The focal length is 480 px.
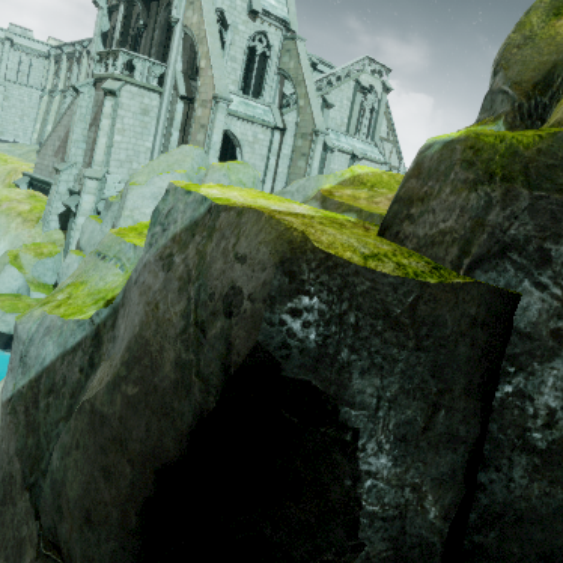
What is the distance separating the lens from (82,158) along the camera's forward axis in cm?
2776

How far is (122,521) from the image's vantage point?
279 centimetres

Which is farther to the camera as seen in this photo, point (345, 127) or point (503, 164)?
point (345, 127)

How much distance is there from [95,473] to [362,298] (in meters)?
1.92

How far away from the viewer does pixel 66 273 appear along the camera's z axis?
23.6 meters

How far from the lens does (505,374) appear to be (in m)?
2.23

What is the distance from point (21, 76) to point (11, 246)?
120 ft

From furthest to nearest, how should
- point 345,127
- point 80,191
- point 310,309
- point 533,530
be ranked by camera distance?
point 345,127
point 80,191
point 533,530
point 310,309

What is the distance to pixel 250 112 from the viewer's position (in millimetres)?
29254

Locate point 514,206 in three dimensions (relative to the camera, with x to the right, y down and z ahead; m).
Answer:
(1.09, -0.35, 2.08)

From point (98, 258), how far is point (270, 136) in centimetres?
2738

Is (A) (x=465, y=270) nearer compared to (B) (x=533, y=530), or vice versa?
(A) (x=465, y=270)

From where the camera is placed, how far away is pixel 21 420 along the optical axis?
4.50m

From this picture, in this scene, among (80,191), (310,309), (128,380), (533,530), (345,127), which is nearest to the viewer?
(310,309)

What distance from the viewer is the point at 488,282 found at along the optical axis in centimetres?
217

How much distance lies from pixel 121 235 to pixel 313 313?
11.8 ft

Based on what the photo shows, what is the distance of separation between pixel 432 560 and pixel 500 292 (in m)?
1.23

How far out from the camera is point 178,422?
2.41 metres

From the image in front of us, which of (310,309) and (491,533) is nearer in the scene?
(310,309)

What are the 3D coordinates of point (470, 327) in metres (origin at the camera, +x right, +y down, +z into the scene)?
(0.86, 0.20, 2.11)

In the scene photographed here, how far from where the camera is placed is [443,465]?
7.19 ft

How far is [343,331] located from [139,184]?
21.9 metres

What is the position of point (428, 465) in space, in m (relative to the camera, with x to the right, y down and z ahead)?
(0.67, 0.81, 2.19)
